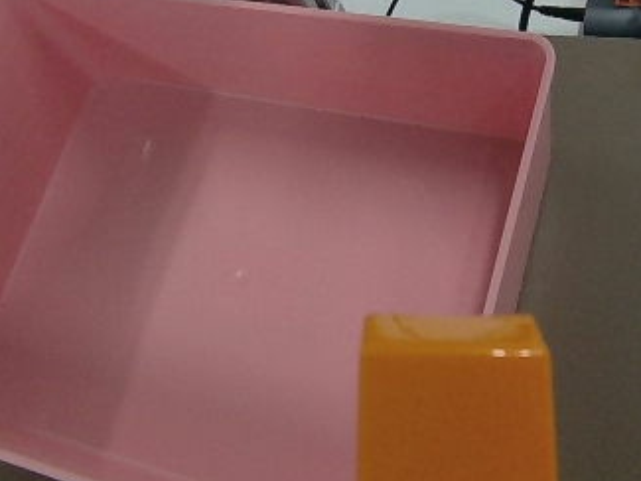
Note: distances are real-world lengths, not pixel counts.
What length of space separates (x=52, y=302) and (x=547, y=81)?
0.32m

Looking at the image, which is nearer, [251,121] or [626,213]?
[626,213]

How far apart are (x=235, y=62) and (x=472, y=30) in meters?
0.16

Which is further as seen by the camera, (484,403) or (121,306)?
(121,306)

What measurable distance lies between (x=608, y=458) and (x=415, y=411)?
1.085 feet

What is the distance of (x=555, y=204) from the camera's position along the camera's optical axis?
1.578 feet

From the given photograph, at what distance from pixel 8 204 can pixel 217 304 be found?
0.480 ft

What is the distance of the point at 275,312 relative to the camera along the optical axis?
1.665 ft

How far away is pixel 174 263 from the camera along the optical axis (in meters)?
0.54

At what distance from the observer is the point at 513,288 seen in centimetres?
43.7

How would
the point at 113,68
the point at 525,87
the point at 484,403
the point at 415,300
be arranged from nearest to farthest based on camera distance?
the point at 484,403
the point at 525,87
the point at 415,300
the point at 113,68

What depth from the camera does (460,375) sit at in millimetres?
134

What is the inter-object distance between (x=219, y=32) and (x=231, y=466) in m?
0.23

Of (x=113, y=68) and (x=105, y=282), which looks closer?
(x=105, y=282)

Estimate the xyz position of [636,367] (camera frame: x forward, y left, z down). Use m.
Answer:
(0.441, -0.154, 0.062)

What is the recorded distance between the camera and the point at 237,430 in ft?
1.62

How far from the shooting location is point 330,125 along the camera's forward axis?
537 millimetres

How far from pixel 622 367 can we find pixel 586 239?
6.8 centimetres

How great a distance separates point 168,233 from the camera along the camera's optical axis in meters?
0.55

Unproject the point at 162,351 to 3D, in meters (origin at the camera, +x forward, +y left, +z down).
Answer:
(0.522, 0.087, 0.062)

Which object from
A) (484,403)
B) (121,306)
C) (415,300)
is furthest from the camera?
(121,306)

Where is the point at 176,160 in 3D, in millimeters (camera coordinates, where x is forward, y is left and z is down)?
(562, 88, -49)

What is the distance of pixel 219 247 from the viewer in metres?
0.53
